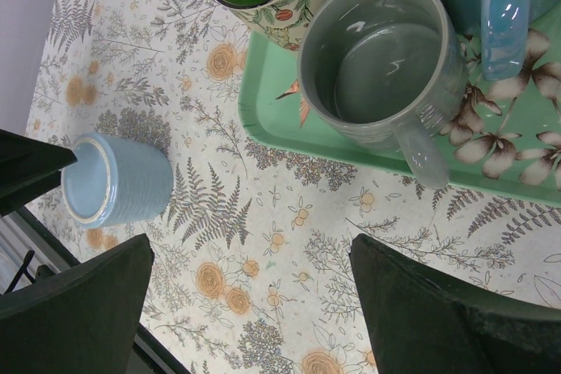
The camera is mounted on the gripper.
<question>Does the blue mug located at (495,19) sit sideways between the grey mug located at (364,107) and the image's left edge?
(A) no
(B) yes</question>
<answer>(A) no</answer>
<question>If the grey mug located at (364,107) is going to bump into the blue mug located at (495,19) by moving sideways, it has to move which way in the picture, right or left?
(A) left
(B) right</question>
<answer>(B) right</answer>
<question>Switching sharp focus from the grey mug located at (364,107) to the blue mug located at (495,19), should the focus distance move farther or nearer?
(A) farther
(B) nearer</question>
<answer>(B) nearer</answer>
